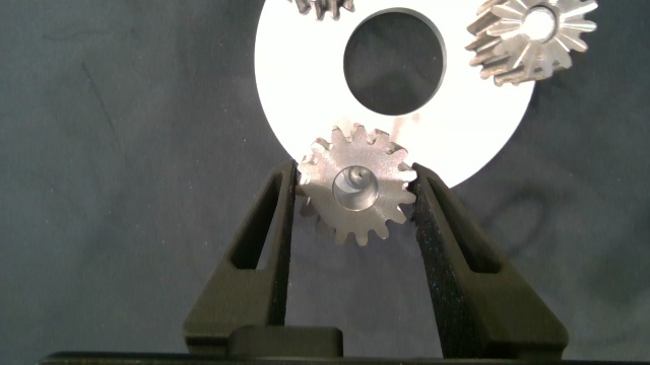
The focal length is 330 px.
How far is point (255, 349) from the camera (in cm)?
6.0
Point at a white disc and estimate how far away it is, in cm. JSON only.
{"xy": [457, 131], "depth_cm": 16.8}
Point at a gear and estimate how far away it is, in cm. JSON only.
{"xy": [526, 30], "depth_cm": 12.8}
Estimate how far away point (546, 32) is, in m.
0.127
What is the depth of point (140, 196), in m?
0.184
